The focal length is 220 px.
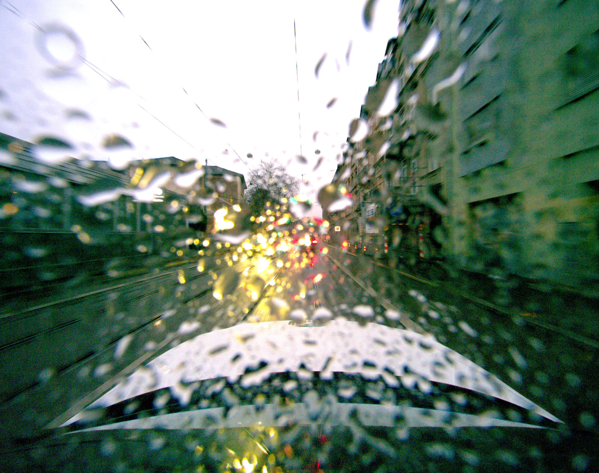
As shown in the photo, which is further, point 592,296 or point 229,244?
point 229,244

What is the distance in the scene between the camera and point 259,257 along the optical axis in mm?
16259

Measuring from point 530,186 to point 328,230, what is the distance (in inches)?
2159

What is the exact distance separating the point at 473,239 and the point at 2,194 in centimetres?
2034

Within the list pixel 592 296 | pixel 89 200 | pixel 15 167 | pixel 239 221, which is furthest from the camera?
pixel 239 221

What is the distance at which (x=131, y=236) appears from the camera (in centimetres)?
1684

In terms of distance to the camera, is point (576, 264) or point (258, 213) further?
point (258, 213)

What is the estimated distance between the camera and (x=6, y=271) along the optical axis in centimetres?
978

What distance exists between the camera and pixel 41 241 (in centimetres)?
1110

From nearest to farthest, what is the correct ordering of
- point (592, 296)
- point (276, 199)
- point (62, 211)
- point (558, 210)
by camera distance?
point (592, 296), point (558, 210), point (62, 211), point (276, 199)

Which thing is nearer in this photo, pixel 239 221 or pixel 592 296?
pixel 592 296

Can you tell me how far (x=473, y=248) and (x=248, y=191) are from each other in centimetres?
3580

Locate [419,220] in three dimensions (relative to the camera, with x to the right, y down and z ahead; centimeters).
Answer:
(671, -85, 1301)

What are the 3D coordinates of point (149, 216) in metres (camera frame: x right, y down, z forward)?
(-12.75, -1.50, 18.56)

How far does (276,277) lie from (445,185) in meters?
9.34

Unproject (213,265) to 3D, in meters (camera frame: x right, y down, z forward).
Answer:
(-4.92, 1.61, 12.27)

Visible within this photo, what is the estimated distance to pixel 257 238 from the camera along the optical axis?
19.6 meters

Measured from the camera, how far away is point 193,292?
6.16 meters

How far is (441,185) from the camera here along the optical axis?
11.4 metres

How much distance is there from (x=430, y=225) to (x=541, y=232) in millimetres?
6442

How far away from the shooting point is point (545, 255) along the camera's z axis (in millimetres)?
6498

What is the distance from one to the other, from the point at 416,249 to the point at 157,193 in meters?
20.1

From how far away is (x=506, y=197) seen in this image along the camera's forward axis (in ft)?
26.4
